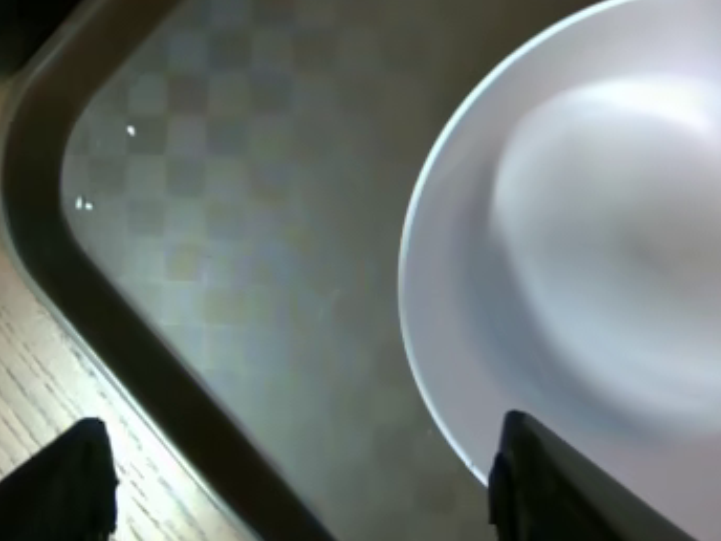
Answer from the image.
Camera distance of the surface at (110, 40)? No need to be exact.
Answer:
187 mm
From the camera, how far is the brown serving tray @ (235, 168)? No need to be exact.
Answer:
194 mm
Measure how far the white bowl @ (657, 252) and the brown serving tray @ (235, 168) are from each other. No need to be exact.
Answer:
116 mm
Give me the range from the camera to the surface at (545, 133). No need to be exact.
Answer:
176 mm
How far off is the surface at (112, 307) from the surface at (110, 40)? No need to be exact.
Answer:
79 mm
